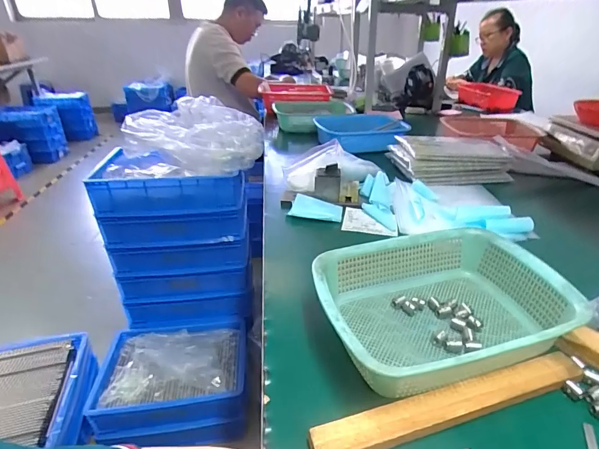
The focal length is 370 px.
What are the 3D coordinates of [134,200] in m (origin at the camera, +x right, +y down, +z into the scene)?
(-0.448, -0.066, 1.056)

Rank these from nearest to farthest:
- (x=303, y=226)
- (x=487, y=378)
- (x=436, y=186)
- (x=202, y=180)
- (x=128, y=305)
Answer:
(x=487, y=378), (x=303, y=226), (x=436, y=186), (x=202, y=180), (x=128, y=305)

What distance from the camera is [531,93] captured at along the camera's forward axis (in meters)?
1.836

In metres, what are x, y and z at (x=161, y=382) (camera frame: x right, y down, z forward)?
(-0.379, 0.437, 1.062)

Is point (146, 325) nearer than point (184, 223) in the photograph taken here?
No

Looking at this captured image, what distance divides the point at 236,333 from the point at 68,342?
48.4cm

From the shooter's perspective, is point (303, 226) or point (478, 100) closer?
point (303, 226)

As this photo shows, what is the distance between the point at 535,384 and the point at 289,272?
550mm

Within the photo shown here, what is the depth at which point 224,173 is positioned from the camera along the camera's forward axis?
42.77 inches

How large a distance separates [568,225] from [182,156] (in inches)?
40.32

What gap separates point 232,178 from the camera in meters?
1.078

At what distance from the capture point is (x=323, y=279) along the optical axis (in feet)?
1.521

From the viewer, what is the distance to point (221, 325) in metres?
1.257

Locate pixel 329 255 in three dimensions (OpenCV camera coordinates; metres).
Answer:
(0.043, 0.044, 0.519)

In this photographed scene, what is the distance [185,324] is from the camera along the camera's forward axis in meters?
1.252

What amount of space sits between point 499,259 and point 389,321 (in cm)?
19.2

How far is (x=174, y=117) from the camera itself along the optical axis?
1.278 metres

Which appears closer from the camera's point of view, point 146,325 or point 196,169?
point 196,169

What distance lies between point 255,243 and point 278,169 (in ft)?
3.151

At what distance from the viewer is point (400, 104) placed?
5.506 ft

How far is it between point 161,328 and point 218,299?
0.197 metres

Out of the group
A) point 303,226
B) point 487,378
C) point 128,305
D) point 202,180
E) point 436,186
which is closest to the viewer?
point 487,378

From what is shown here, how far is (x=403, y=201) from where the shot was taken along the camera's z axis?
2.712ft
